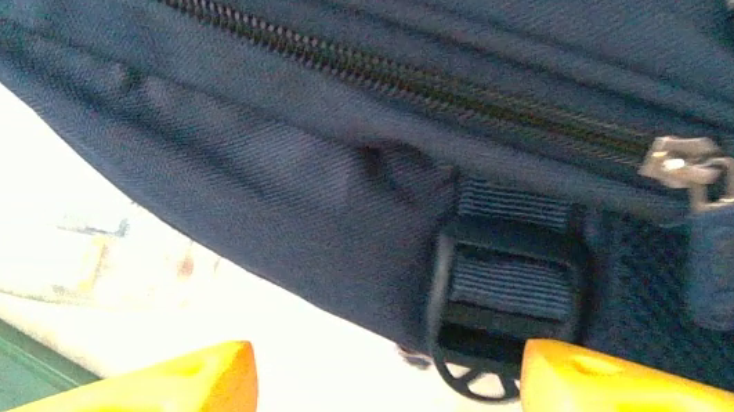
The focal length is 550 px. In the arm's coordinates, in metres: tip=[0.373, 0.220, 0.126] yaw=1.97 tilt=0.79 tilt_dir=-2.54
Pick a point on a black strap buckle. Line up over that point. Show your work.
Black strap buckle: pixel (505, 284)
Spot straight below the gripper: (416, 363)
Gap right in the picture ≈ 0.020 m
Gap up in the picture ≈ 0.017 m
Picture right, in the arm's axes = (cos(yaw), sin(yaw)) = (cos(1.97), sin(1.97)) = (-0.389, 0.921)
Picture up, in the arm's axes = (-sin(yaw), cos(yaw)) = (-0.921, -0.389)
Move = gap right × picture right + gap up × picture up = 0.020 × (-0.389, 0.921) + 0.017 × (-0.921, -0.389) = (-0.023, 0.012) m
New position = tip + move = (0.373, 0.220) + (-0.023, 0.012) = (0.350, 0.232) m
Distance to move = √((-0.023)² + 0.012²) = 0.026 m
Lined up before moving (within 0.02 m)? 0.026 ≥ 0.02, so no
